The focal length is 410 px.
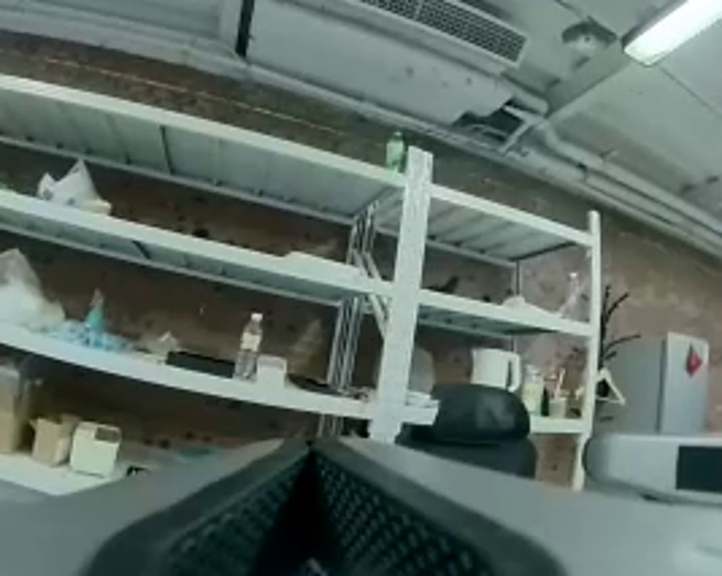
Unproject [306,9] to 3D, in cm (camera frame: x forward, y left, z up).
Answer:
(146.6, 19.8, 117.6)

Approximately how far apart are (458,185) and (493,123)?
1.359 ft

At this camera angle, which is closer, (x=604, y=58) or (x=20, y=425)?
(x=20, y=425)

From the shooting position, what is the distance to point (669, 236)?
294.5 centimetres

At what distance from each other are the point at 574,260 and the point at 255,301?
2.00 meters

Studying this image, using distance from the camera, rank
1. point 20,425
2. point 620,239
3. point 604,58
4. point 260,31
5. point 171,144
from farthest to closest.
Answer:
point 620,239 → point 604,58 → point 260,31 → point 171,144 → point 20,425

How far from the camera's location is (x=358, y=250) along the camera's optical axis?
197.6 cm

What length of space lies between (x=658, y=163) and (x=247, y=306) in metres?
3.05

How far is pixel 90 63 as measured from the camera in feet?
5.35

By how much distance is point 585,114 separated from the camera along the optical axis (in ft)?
7.66

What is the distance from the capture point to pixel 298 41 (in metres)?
1.62

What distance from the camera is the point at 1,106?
1.15 m

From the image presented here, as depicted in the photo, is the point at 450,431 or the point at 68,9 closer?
the point at 450,431

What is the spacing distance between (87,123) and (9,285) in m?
0.69

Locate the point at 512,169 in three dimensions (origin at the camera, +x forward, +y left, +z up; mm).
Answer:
(2467, -969, 726)

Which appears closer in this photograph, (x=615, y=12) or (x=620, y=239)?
(x=615, y=12)

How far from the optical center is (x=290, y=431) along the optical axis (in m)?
1.84

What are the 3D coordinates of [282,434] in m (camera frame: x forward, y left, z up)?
(1.831, 0.346, -0.681)

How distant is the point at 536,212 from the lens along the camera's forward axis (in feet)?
8.19

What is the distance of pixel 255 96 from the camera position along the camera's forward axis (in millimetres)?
1932

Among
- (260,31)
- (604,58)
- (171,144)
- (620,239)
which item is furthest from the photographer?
(620,239)

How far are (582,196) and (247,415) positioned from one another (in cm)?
252.9

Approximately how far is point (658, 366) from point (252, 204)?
7.495 feet
